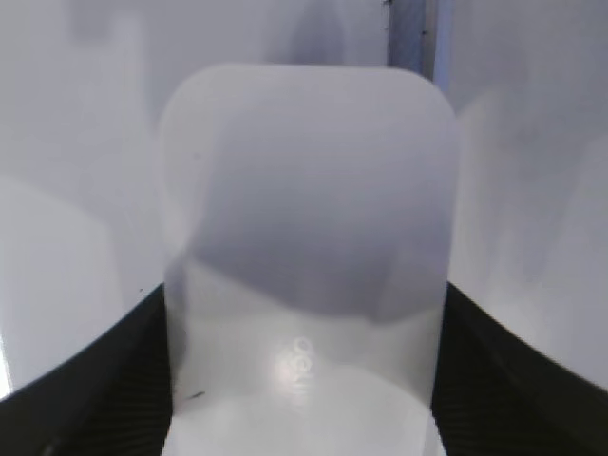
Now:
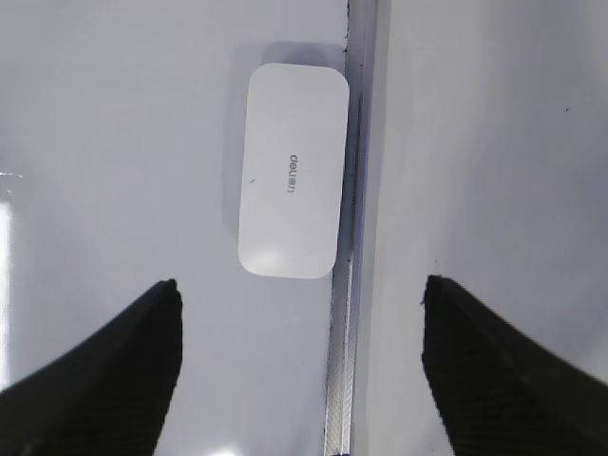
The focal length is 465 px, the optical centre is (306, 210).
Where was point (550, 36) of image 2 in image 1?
out of view
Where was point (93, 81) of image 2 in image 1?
out of view
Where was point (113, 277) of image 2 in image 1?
out of view
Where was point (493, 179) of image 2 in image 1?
out of view
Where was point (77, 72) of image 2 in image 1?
out of view
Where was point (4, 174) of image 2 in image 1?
out of view
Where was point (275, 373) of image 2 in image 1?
out of view
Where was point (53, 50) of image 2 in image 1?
out of view
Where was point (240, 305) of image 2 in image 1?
out of view
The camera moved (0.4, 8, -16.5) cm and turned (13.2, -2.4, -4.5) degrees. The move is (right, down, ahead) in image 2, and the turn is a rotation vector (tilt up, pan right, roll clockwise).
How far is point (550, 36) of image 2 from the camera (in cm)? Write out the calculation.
In image 1: out of view, so can't triangulate
Depth by eye ≈ 31.4 cm
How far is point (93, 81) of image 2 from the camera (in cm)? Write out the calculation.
In image 1: out of view, so can't triangulate
Depth by eye ≈ 31.2 cm
